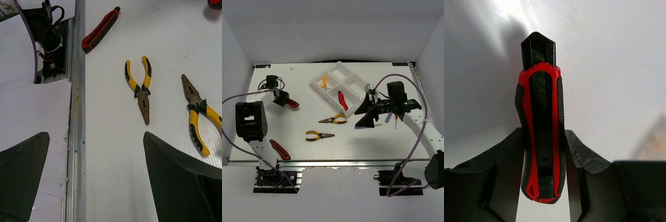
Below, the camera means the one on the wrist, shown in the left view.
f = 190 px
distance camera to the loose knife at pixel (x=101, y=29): 20 inches
